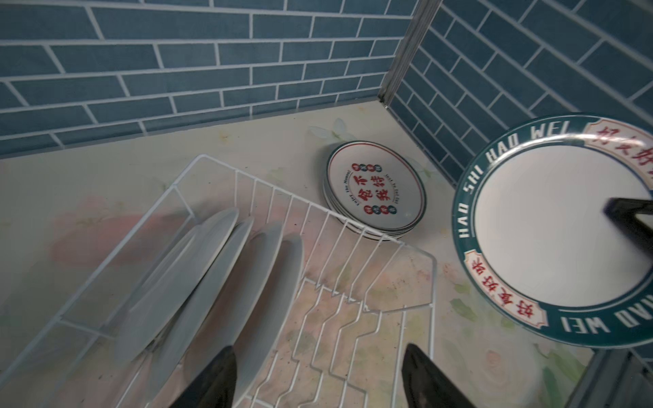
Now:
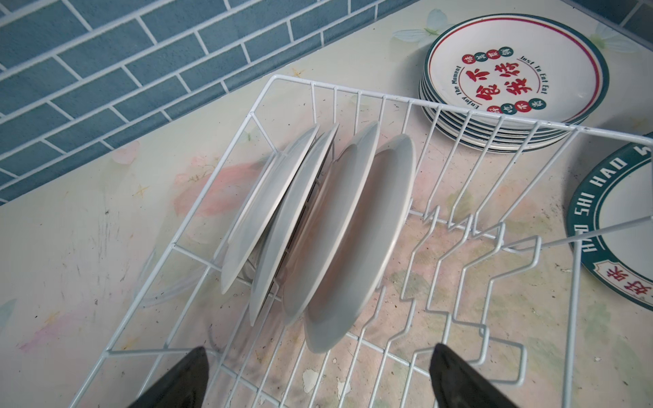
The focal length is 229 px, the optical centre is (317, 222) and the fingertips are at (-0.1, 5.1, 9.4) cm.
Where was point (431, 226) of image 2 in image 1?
[319, 294]
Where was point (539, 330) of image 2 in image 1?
[385, 374]
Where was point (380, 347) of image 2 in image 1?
[270, 404]
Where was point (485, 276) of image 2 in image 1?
[355, 334]
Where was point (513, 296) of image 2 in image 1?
[372, 348]
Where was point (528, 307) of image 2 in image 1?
[380, 356]
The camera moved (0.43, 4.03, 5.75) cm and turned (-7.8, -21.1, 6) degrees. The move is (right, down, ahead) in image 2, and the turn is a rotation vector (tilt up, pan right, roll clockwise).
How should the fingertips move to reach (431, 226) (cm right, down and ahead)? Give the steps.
Match in image 1: (319, 294)
Lens distortion: small, but non-square pixels can throw off triangulation
Estimated depth ≈ 26.6 cm
Right of the camera = (x − centre x) × depth / focal length = (431 − 317) × 26.6 / 229 = 13.2 cm
Down from the camera = (y − centre y) × depth / focal length = (226 − 222) × 26.6 / 229 = 0.5 cm
Offset = (right, down, depth) − fingertips = (13.2, 0.5, 26.6) − (-0.1, 5.1, 9.4) = (13.3, -4.6, 17.2) cm
Between the fingers? no
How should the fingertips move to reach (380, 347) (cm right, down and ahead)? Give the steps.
Match in image 1: (270, 404)
Lens distortion: small, but non-square pixels can throw off triangulation
Estimated depth ≈ 24.6 cm
Right of the camera ≈ 6.7 cm
Down from the camera ≈ 12.5 cm
Offset = (right, down, depth) − fingertips = (6.7, 12.5, 24.6) − (-0.1, 5.1, 9.4) = (6.8, 7.4, 15.2) cm
Between the fingers? no
